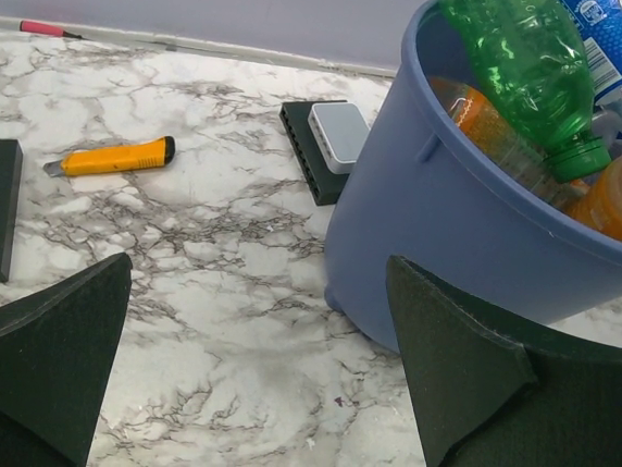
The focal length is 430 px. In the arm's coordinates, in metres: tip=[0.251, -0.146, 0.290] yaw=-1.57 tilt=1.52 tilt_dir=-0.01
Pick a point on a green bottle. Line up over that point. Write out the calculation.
Green bottle: pixel (521, 39)
Going straight down, the gripper lands at: (197, 420)
Offset right in the image ≈ 0.147 m
Offset up in the image ≈ 0.155 m
Image right, in the arm's axes = (cos(yaw), sin(yaw)) = (cos(-1.57), sin(-1.57)) = (0.001, -1.000)
Image up, in the arm's axes = (-sin(yaw), cos(yaw)) = (1.000, 0.001)
Move = offset right · image right + offset up · image up = 0.147 · (0.001, -1.000) + 0.155 · (1.000, 0.001) = (0.155, -0.147) m
Goal = tip + move = (0.251, -0.146) + (0.155, -0.147) = (0.406, -0.293) m
Distance to move = √(0.155² + (-0.147)²) = 0.214 m
Lined up before moving (within 0.02 m)? 0.214 ≥ 0.02, so no
